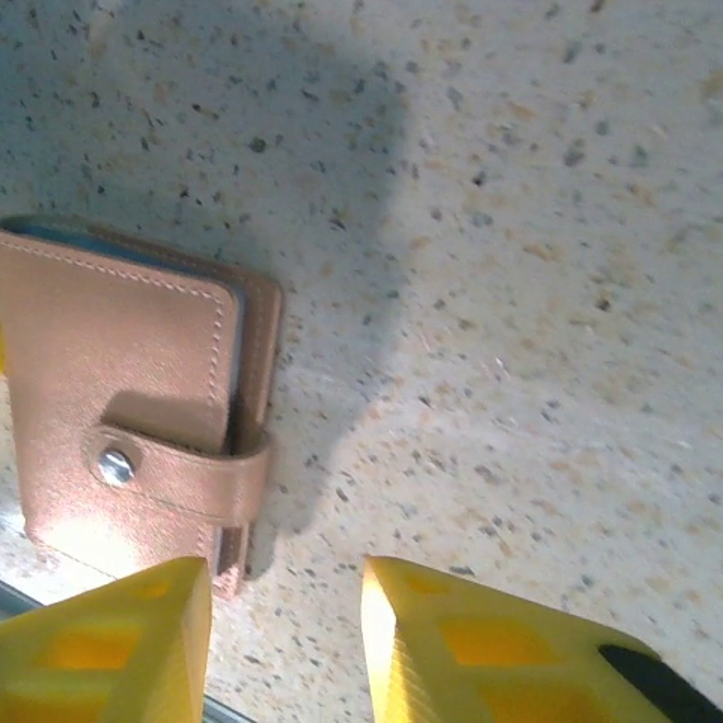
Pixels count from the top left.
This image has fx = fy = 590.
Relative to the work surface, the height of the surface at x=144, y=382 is 19mm.
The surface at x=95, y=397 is 20mm above the work surface.
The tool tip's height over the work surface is 56mm.
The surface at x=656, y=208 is 0mm above the work surface.
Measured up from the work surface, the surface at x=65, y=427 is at 21mm.
